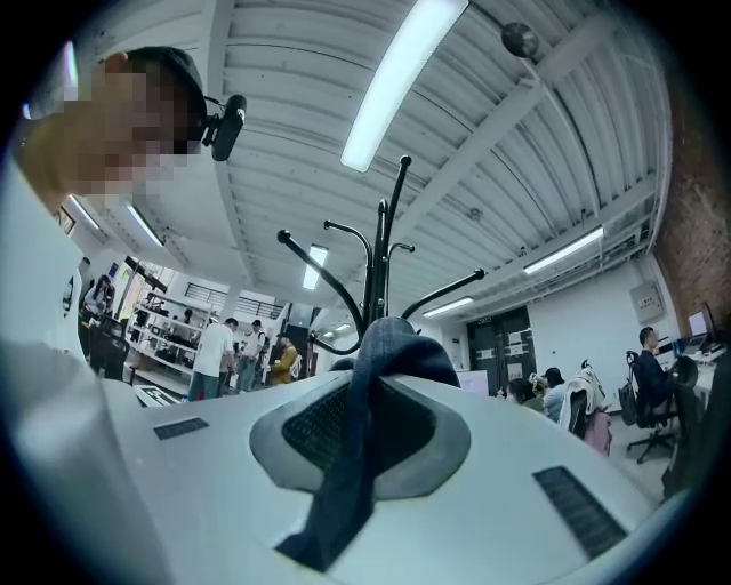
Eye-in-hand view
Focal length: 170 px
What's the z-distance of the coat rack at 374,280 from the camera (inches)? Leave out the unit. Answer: 12.4
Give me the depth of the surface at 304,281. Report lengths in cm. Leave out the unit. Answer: 264.3
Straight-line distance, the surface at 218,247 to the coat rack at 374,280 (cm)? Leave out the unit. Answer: 362.0
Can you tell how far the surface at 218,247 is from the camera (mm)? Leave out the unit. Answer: 2572
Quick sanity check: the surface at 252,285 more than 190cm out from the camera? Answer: Yes.
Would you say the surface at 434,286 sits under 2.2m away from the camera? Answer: No.
